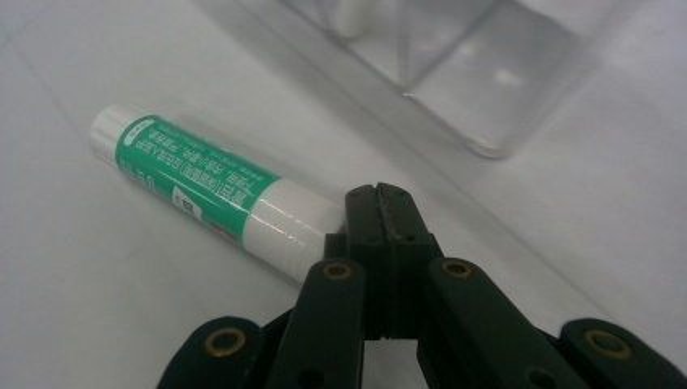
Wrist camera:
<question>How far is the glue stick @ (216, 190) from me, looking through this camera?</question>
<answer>11.7 cm.</answer>
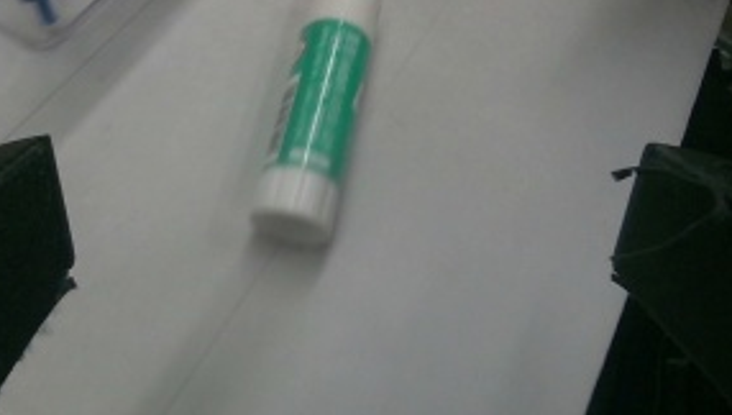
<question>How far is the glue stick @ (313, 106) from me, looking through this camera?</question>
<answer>17.2 cm.</answer>
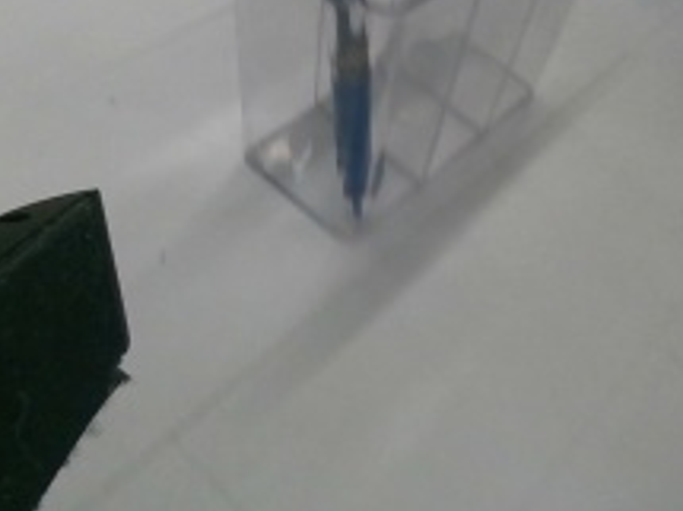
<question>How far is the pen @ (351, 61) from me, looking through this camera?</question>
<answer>19.3 cm.</answer>
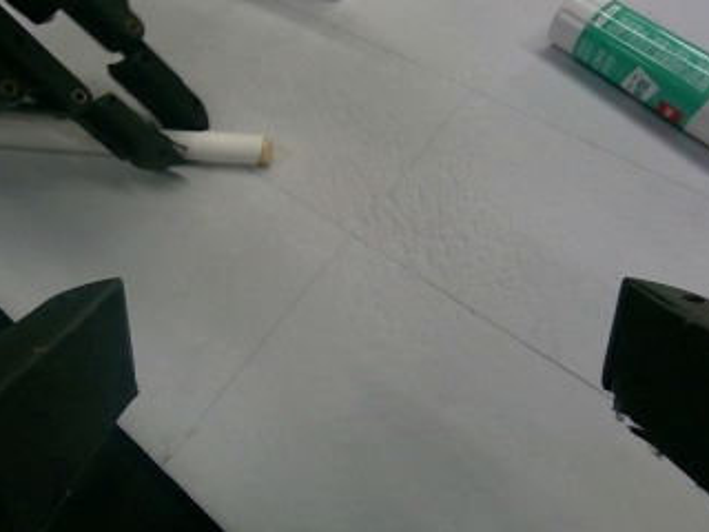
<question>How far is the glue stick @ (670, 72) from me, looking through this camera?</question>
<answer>19.6 cm.</answer>
